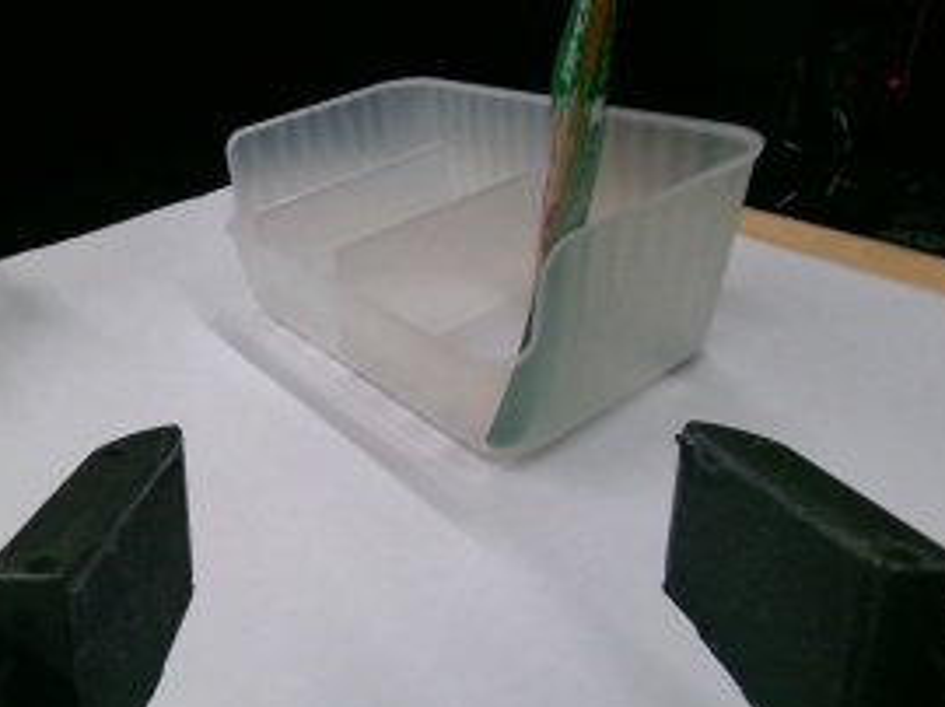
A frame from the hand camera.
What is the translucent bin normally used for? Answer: It is normally used for storing and organizing small items.
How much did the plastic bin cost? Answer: I can't tell its price from the photo.
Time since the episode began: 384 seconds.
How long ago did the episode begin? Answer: The episode began 384 seconds ago.
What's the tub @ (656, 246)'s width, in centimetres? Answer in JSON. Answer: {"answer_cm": 23.5}
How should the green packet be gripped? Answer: Gently, by its flat sides.
